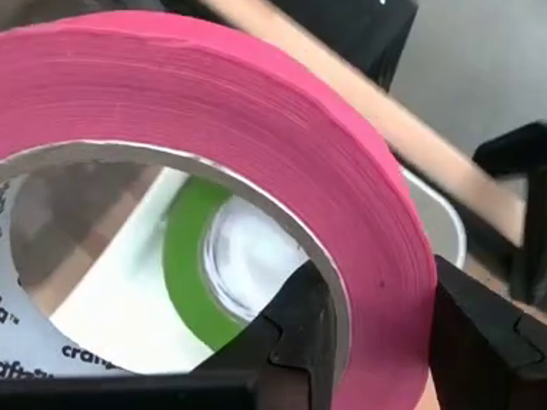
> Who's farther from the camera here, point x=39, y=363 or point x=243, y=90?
point x=39, y=363
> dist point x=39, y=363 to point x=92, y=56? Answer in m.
about 0.079 m
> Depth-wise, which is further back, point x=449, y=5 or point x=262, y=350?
point x=449, y=5
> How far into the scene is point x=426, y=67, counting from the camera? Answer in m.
about 1.090 m
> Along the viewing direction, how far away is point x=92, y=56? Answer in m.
about 0.079 m
